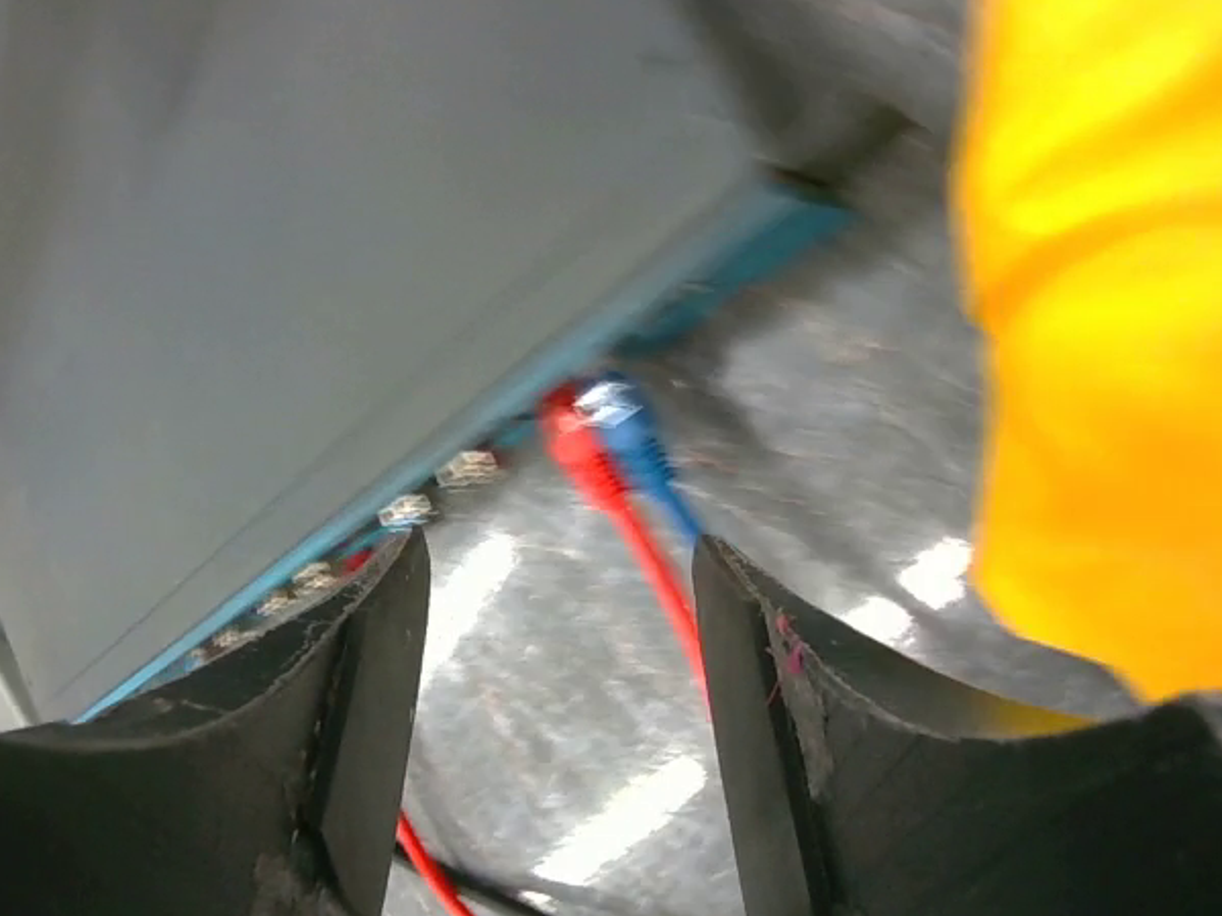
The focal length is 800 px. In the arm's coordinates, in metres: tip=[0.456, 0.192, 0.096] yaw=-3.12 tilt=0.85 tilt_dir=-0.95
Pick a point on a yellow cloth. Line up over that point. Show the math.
Yellow cloth: pixel (1094, 143)
Spot straight below the gripper: (724, 473)
Offset right in the image ≈ 0.078 m
Offset up in the image ≈ 0.069 m
Image right, in the arm's axes = (cos(yaw), sin(yaw)) = (cos(-3.12), sin(-3.12)) = (-1.000, -0.022)
Image up, in the arm's axes = (-sin(yaw), cos(yaw)) = (0.022, -1.000)
Move = offset right * image right + offset up * image up = 0.078 * (-1.000, -0.022) + 0.069 * (0.022, -1.000) = (-0.076, -0.071) m
New position = tip + move = (0.456, 0.192) + (-0.076, -0.071) = (0.380, 0.121) m
Distance to move = sqrt((-0.076)^2 + (-0.071)^2) = 0.104 m
Lined up before moving (within 0.02 m)? 0.104 >= 0.02, so no
